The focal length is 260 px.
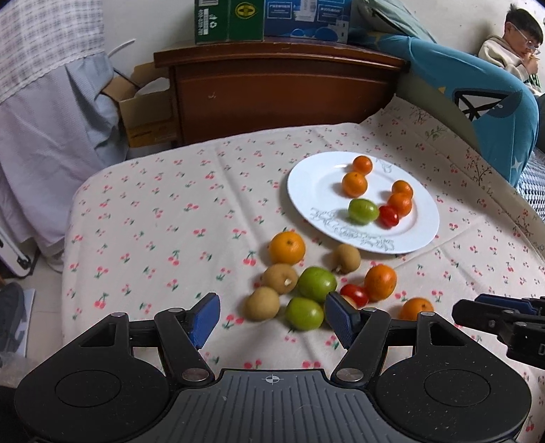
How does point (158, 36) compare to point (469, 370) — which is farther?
point (158, 36)

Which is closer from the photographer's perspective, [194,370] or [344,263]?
[194,370]

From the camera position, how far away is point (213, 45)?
0.351 meters

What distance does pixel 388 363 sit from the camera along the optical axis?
0.173m

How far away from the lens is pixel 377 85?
1.540ft

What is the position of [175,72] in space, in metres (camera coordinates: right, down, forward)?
(-0.167, -0.260, 0.384)

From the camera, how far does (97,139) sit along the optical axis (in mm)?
492

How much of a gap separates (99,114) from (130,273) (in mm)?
434

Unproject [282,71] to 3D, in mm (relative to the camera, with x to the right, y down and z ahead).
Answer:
(18, -271, 421)

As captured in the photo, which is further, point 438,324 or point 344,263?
point 344,263

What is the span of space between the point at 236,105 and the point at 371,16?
402 millimetres

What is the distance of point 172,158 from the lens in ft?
1.262

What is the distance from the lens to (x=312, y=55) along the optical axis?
0.396m

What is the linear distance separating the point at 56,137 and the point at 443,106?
0.765m

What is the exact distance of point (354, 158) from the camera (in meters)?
0.388

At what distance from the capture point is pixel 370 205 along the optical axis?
28.1 cm

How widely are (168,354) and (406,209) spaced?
0.299 meters

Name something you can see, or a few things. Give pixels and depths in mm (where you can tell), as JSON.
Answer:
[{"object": "green fruit", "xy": [304, 313], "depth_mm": 193}, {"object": "dark wooden headboard", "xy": [273, 93], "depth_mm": 449}, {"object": "cherry tomato", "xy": [388, 216], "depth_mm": 284}, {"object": "seated person", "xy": [513, 50]}, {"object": "blue cushion", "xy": [485, 107]}, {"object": "white plate", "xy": [301, 202], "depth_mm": 300}]
